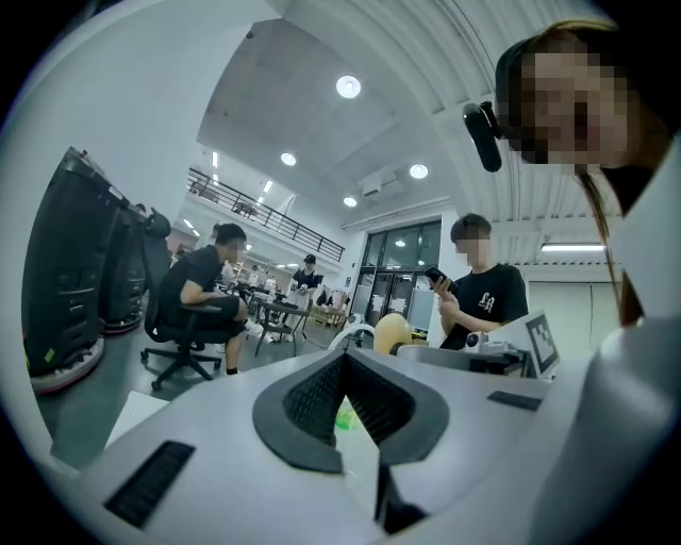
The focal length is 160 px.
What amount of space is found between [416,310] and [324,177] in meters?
5.847

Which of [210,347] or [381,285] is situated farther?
[381,285]

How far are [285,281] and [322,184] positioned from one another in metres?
4.272

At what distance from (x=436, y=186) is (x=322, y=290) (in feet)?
18.703

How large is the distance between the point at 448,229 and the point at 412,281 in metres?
2.007

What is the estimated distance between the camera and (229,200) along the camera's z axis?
496.1 centimetres

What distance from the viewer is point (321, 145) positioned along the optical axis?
14.838 ft

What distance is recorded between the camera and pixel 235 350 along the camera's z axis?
40.37 inches

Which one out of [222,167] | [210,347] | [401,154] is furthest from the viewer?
[222,167]

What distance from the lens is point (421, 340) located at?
12.551 feet

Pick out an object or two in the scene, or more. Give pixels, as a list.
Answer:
- soap (389, 332)

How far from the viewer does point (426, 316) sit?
4302 millimetres

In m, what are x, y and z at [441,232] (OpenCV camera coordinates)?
(3.353, -1.280, 4.900)

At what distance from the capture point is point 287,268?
632.5 cm

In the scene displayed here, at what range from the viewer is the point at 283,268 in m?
6.254

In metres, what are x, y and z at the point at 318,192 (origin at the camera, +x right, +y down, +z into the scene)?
(-0.991, -3.296, 6.357)

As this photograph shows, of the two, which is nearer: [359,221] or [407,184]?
[407,184]

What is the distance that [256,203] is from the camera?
562.9 cm
